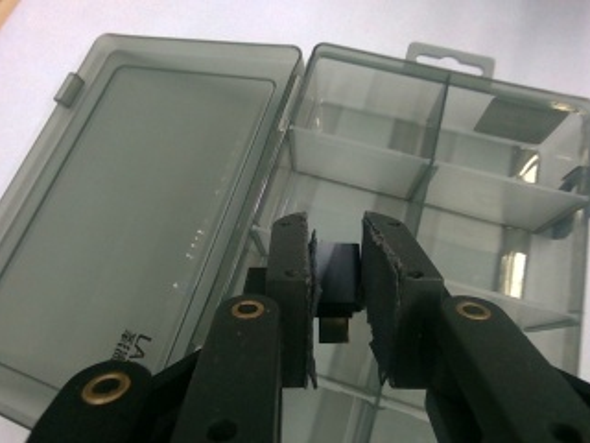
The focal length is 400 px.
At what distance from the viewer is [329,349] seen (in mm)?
184

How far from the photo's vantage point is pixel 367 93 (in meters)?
0.207

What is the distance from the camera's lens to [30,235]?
209mm

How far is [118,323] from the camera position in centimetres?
19.0

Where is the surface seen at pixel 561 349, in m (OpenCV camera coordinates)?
(0.121, 0.058, 0.179)

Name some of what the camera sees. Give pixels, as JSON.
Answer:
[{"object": "small dark block", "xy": [334, 277]}]

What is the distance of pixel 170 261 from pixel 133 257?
0.063ft

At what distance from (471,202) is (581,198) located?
4.3cm

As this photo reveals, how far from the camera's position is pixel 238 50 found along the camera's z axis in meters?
0.219

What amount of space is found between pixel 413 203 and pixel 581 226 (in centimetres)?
6.9

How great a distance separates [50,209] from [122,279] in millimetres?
59

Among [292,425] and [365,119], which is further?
[365,119]

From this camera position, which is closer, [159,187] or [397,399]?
[397,399]

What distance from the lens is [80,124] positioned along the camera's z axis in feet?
0.756

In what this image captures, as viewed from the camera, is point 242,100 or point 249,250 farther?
point 242,100

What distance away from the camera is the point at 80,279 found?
20.0cm

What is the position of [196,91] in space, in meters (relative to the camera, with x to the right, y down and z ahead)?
(-0.057, -0.075, 0.232)

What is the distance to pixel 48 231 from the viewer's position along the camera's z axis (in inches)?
8.24
